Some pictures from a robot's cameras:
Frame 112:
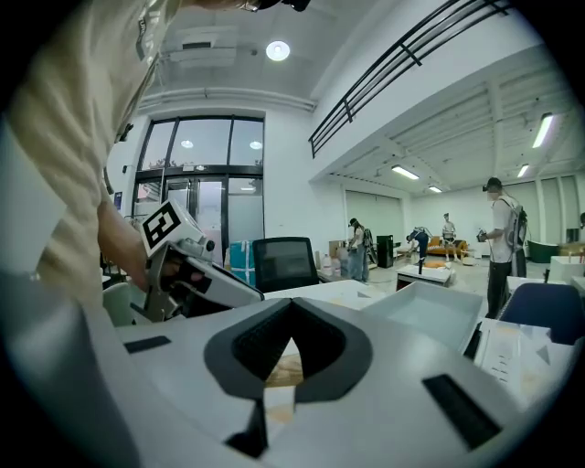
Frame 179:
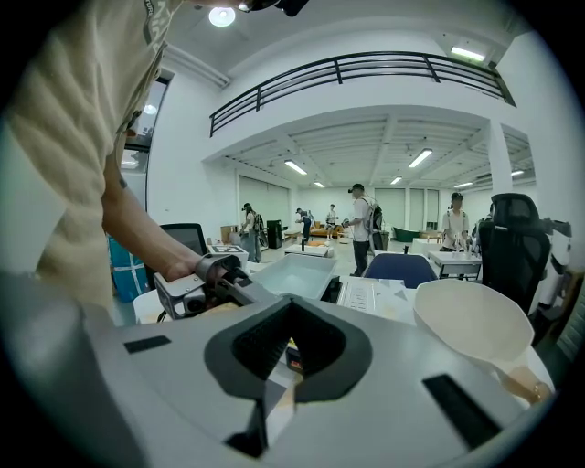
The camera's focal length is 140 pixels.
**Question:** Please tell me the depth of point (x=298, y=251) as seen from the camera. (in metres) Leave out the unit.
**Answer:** 1.89

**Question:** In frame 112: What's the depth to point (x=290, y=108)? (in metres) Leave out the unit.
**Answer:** 3.39

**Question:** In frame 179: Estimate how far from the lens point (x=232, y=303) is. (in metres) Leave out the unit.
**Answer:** 0.16

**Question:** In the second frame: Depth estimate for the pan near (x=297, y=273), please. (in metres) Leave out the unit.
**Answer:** 0.39

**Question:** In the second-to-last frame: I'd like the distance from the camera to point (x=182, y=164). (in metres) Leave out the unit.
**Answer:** 2.76

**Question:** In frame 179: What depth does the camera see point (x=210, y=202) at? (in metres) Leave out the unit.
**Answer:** 3.10

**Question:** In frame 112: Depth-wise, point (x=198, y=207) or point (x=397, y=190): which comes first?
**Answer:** point (x=198, y=207)

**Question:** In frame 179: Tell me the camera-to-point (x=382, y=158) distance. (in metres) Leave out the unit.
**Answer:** 2.86

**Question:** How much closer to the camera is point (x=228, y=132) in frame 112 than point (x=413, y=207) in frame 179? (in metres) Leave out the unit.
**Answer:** 1.30

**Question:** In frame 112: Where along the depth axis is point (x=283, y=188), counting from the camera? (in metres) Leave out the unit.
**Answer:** 3.31

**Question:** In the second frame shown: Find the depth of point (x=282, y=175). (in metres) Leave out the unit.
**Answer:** 5.30

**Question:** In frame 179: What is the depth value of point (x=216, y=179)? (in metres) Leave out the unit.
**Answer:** 3.18

